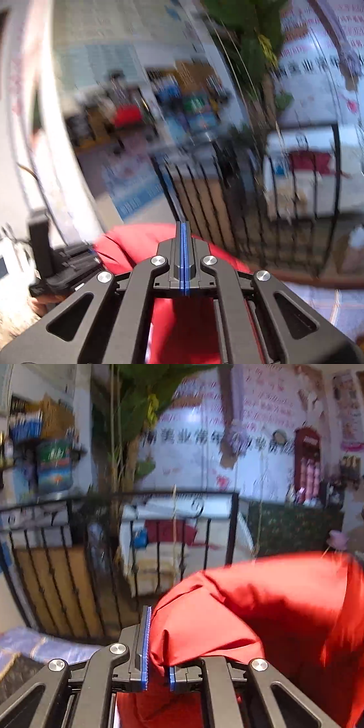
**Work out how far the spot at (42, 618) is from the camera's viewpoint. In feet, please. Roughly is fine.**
3

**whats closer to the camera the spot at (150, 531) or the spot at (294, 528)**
spot at (150, 531)

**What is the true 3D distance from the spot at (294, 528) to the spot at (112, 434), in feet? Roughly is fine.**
8

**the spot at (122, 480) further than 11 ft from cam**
no

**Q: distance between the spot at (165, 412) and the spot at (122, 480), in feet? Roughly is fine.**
4

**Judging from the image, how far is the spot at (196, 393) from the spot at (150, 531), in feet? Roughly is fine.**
7

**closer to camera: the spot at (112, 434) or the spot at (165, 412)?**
spot at (112, 434)

